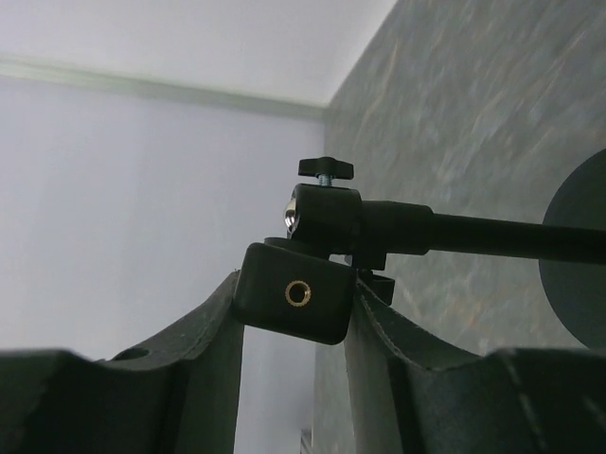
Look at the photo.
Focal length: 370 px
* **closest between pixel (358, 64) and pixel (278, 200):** Pixel (358, 64)
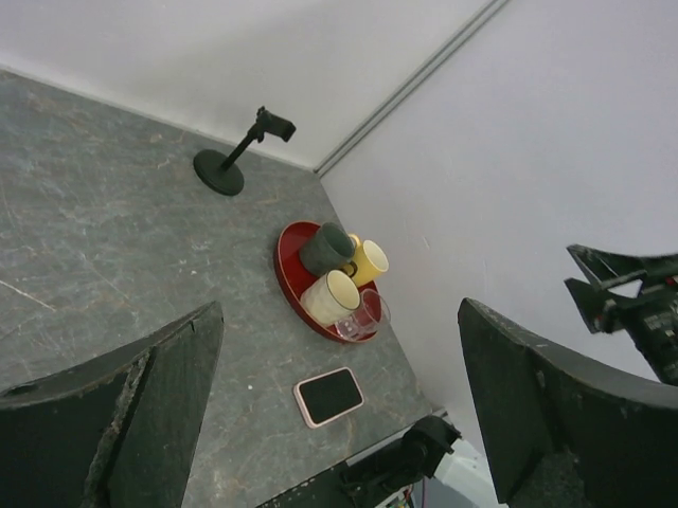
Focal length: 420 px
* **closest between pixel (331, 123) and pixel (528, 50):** Pixel (528, 50)
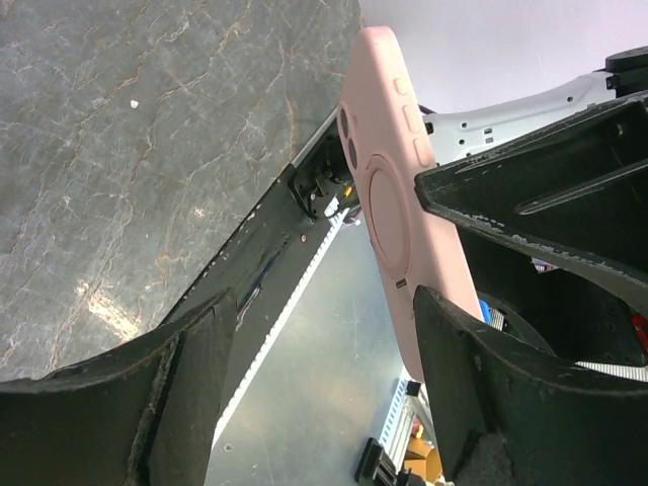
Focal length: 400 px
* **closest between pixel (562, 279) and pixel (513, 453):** Pixel (513, 453)
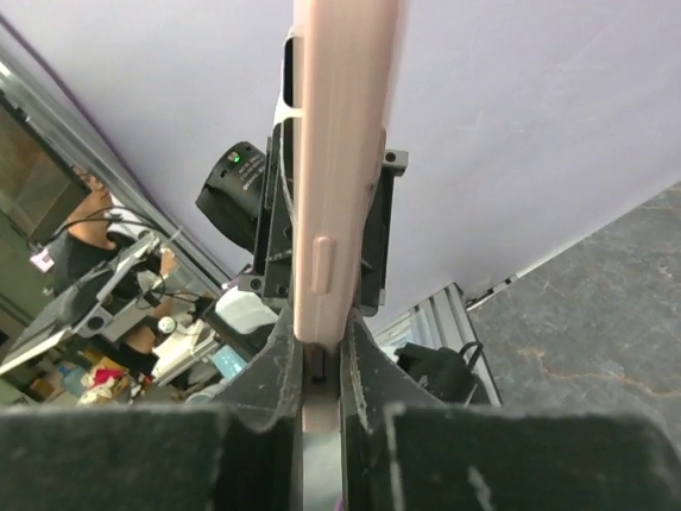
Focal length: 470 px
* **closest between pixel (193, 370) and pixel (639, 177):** Pixel (639, 177)
